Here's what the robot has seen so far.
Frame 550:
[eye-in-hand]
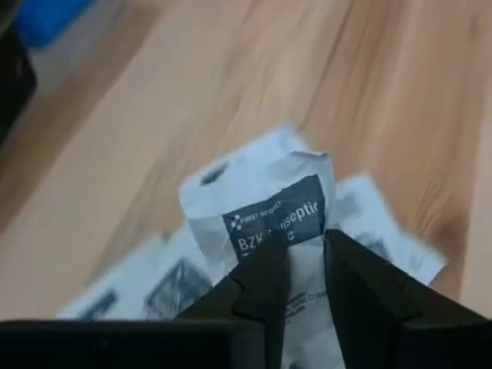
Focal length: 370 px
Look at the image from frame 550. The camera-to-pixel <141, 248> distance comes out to 14 cm.
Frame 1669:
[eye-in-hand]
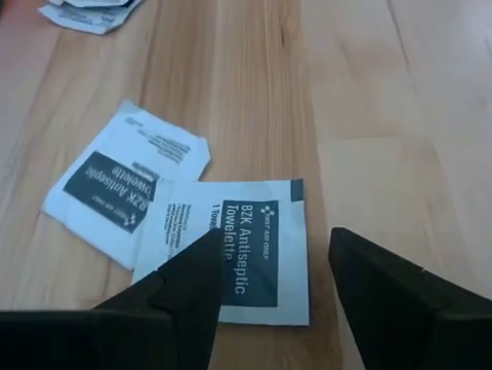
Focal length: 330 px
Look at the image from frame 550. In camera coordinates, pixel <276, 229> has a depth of 11 cm.
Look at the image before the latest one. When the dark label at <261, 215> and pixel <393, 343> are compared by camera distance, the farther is the dark label at <261, 215>.
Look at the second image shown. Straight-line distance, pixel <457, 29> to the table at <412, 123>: 6 cm.
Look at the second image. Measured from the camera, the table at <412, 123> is 13 cm away.
